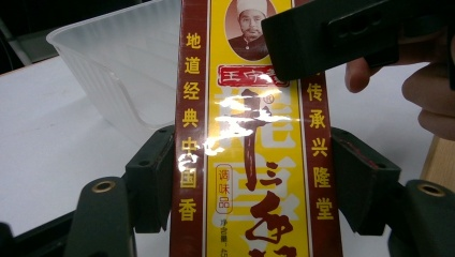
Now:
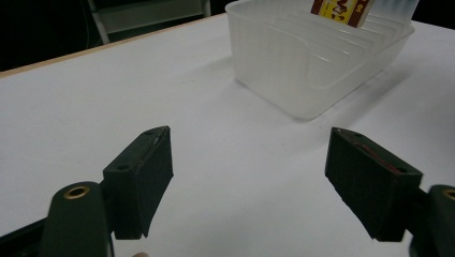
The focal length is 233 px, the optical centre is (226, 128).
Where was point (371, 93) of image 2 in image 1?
hidden
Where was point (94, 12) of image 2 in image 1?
[11, 40]
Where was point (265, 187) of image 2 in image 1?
out of view
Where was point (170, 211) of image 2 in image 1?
out of view
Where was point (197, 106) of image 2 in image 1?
[45, 162]
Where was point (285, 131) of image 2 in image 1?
hidden
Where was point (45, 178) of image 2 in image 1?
out of view
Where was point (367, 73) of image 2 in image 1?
hidden
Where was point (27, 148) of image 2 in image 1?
out of view
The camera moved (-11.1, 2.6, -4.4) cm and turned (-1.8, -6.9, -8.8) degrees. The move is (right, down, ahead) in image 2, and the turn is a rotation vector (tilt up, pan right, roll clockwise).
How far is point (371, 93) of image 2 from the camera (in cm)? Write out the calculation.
Match in image 1: hidden, so can't triangulate
Depth ≈ 29.3 cm
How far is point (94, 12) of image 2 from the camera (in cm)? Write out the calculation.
Match in image 1: (11, 40)
Lens distortion: small
Corrected for the turn = (11, 40) rotated by (1.8, 6.9, 8.8) degrees = (70, 13)
Shift in x = 70 - 94 = -24 px
Pixels from centre = 70 - 226 = -156 px
Depth = (focal length × move right - pixels from centre × move ahead) / shift = (233 × (-11.1) - (-156) × (-4.4)) / (-24) = (-2586.3 - 686.4) / (-24) = -3272.7 / (-24) = 136.4 cm
